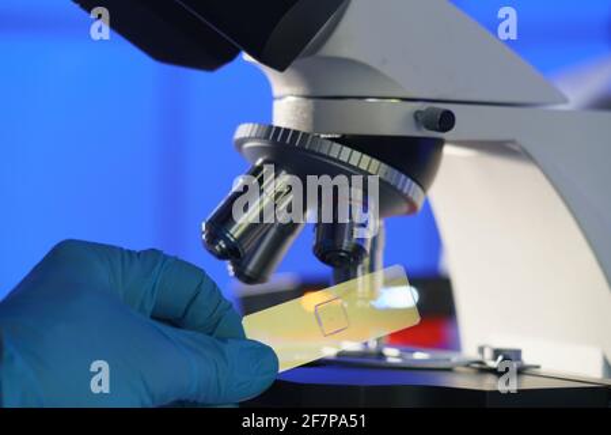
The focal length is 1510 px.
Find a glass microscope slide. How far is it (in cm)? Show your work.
Position in the image: (336, 317)
Edge pixels: (249, 337), (413, 295)
Span in the image = √((413 - 249)² + (337 - 295)²) = 169 px
Actual span ≈ 5.5 cm
Distance from the camera = focal length · actual span / span in the image = 1510 · 5.5 / 169 = 49.1 cm
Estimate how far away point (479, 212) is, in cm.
55.1
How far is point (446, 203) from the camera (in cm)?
56.8
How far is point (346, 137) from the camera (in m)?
0.463
